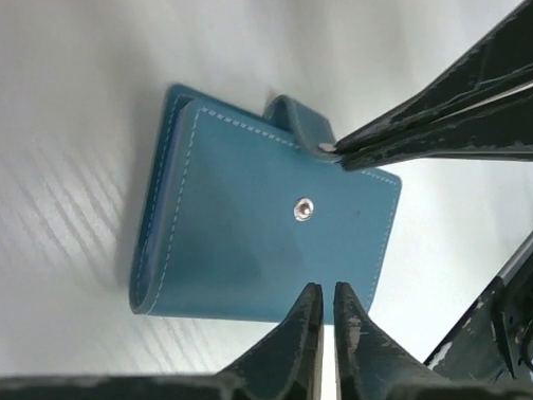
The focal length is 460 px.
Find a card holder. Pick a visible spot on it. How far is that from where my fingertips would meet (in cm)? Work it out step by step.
Where the fingertips would meet: at (327, 293), depth: about 14.9 cm
Card holder: at (265, 223), depth: about 17.0 cm
Forward = object depth - fingertip depth = 17.0 - 14.9 = 2.1 cm
Right of the fingertips: about -2.3 cm
Down from the fingertips: about -2.3 cm
Straight-line distance = sqrt(forward^2 + right^2 + down^2) = sqrt(2.1^2 + (-2.3)^2 + (-2.3)^2) = 3.9 cm
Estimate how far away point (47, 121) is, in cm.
13.5
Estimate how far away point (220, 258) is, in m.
0.158
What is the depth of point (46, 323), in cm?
13.8
